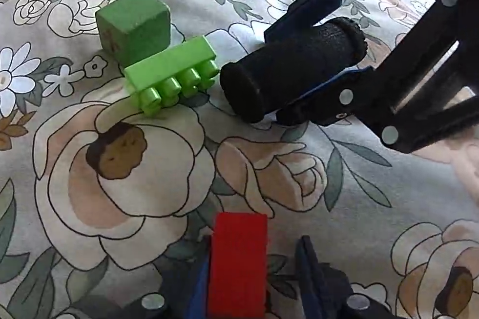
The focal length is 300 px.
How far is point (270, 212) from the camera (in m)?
0.125
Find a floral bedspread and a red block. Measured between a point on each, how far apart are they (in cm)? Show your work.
Floral bedspread: at (26, 244), depth: about 9.4 cm
Red block: at (237, 272), depth: about 9.8 cm
Difference across the image: about 9.0 cm
Depth difference = 9.8 - 9.4 = 0.4 cm
Distance = sqrt(difference across the image^2 + depth difference^2) = sqrt(9.0^2 + 0.4^2) = 9.0 cm
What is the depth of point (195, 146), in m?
0.132
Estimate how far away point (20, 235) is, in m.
0.095
